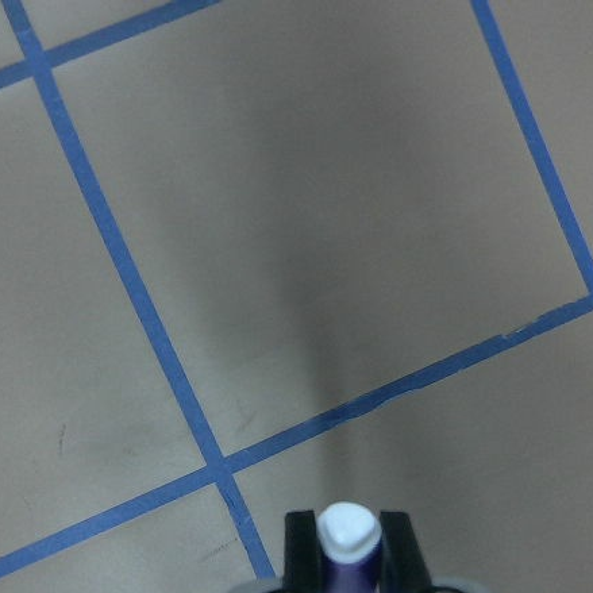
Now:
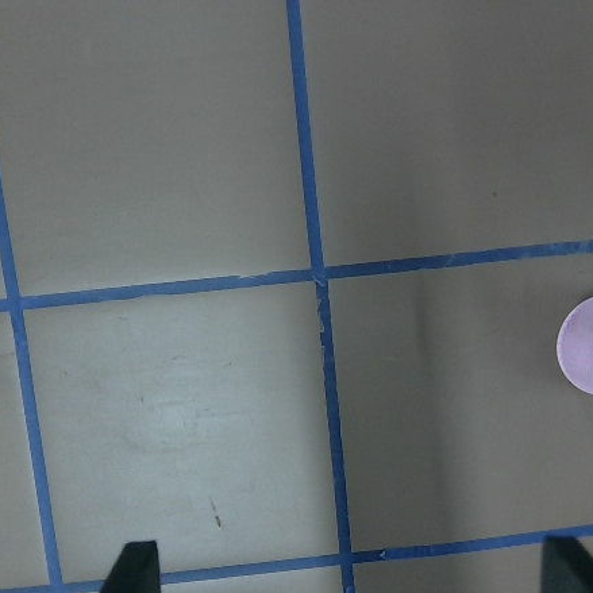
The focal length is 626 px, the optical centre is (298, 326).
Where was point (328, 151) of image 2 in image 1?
[564, 138]
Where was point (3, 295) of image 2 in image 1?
[200, 463]
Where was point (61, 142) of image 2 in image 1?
[222, 234]
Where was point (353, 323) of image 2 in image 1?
out of view
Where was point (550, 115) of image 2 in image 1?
out of view
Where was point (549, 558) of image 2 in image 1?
on the gripper
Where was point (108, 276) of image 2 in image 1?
[334, 390]
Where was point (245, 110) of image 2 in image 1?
[445, 118]
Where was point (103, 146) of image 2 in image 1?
[278, 222]
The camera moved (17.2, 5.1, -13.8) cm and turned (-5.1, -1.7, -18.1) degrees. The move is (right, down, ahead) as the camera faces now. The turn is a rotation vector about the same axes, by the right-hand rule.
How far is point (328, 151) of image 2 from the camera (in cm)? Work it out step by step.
Same point in image 1: (564, 138)
Lens distortion: small
With the camera's turn undone = (564, 138) rotated by (5.1, 1.7, 18.1) degrees = (649, 173)
Shift in x = 649 − 328 = 321 px
Pixels from centre = 649 − 298 = 351 px
Depth = (focal length × move right − pixels from centre × move ahead) / shift = (626 × 17.2 − 351 × (-13.8)) / 321 = (10767.2 − (-4843.8)) / 321 = 15611 / 321 = 48.6 cm
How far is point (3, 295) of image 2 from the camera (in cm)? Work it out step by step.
Same point in image 1: (200, 463)
Lens distortion: small
With the camera's turn undone = (200, 463) rotated by (5.1, 1.7, 18.1) degrees = (191, 373)
Shift in x = 191 − 3 = 188 px
Pixels from centre = 191 − 298 = -107 px
Depth = (focal length × move right − pixels from centre × move ahead) / shift = (626 × 17.2 − (-107) × (-13.8)) / 188 = (10767.2 − 1476.6) / 188 = 9290.6 / 188 = 49.4 cm
